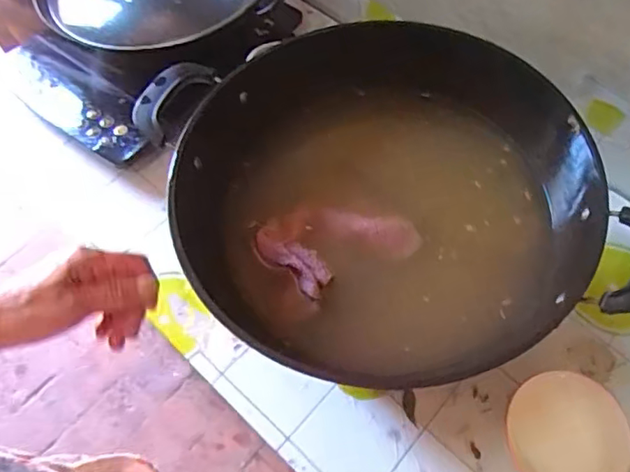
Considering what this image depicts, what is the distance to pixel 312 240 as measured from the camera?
21.42 inches

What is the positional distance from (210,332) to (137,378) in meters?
0.803

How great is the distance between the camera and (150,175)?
764mm

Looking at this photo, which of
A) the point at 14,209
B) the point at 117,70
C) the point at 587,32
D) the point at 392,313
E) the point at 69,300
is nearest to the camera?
the point at 69,300

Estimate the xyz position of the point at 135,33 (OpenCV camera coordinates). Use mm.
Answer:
(-231, -267, 753)

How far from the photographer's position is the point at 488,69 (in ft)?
1.853

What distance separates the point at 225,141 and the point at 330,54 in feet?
0.462

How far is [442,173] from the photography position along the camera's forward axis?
22.17 inches

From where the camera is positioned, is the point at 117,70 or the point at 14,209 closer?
the point at 117,70

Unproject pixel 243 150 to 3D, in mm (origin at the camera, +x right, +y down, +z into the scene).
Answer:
(-70, -89, 581)

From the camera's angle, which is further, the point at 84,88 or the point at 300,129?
the point at 84,88

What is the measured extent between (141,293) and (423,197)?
27.4 centimetres

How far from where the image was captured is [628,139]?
0.609 meters

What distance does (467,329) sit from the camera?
486mm

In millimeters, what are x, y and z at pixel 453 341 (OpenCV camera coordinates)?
(122, 92, 484)

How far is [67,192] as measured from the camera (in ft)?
5.836

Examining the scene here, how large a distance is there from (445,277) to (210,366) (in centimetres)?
28.8

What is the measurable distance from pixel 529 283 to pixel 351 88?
27.6 cm

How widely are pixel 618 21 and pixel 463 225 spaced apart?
0.261 meters

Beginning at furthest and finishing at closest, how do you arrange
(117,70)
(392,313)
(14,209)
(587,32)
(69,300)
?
(14,209), (117,70), (587,32), (392,313), (69,300)

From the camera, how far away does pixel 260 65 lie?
1.852ft

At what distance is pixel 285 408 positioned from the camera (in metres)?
0.610
